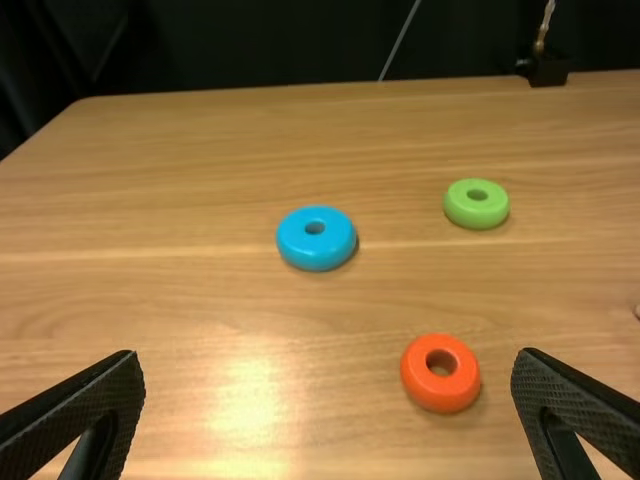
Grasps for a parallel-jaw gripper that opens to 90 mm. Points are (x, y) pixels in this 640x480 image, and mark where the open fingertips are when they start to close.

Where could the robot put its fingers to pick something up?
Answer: [[264, 248], [369, 238]]

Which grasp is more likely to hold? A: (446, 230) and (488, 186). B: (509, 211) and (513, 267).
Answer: A

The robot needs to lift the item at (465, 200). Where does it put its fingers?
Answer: [[430, 200], [520, 218]]

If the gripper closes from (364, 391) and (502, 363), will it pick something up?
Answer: Yes

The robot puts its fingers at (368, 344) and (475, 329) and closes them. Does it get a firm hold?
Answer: No

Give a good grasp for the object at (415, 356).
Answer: [[382, 360], [498, 402]]

